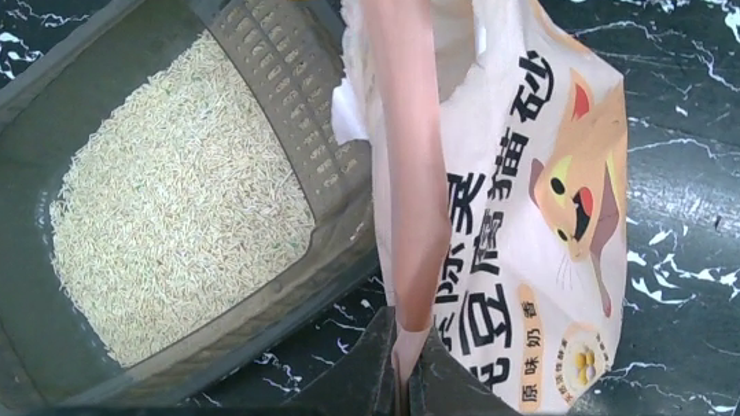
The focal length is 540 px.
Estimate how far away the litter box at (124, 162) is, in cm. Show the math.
True size ≈ 25.7 cm
Edge pixels: (45, 55), (263, 350)
Size in the image = √((263 - 45)² + (350 - 55)²) = 367 px
Depth = focal length · true size / size in the image = 540 · 25.7 / 367 = 37.8 cm
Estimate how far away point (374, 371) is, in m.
0.097
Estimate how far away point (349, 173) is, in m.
0.319
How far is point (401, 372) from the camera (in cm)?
9.8
